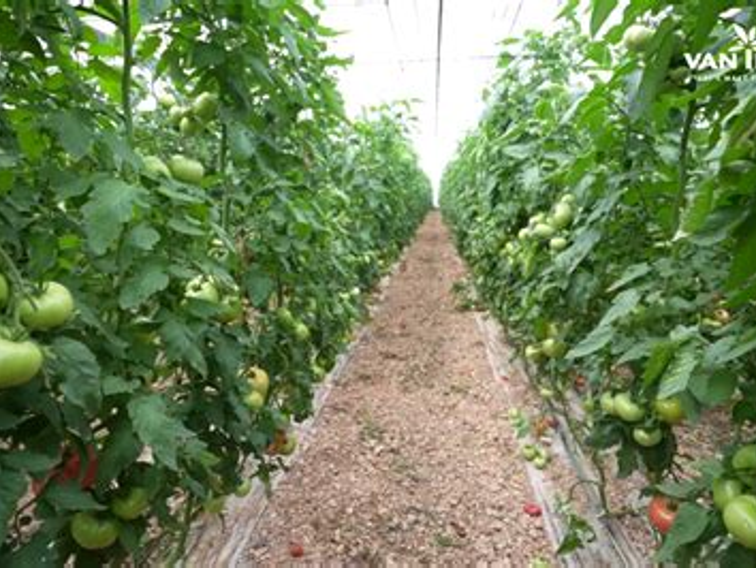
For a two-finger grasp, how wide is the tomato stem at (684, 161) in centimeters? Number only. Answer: 1.1
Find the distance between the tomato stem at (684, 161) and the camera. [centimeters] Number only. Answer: 87.9
